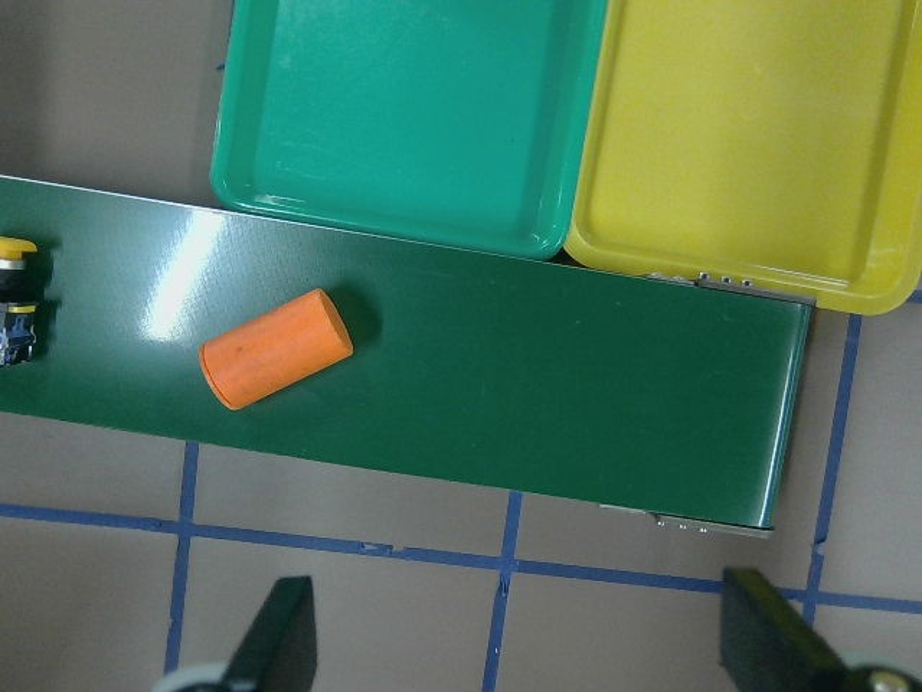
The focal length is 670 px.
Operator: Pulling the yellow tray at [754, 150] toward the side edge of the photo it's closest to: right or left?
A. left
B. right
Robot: B
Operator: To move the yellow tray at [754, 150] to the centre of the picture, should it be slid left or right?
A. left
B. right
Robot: A
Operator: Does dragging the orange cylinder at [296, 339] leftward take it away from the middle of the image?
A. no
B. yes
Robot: B
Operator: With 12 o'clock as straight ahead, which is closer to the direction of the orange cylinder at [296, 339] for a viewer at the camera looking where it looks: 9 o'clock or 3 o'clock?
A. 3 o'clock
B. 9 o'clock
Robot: B
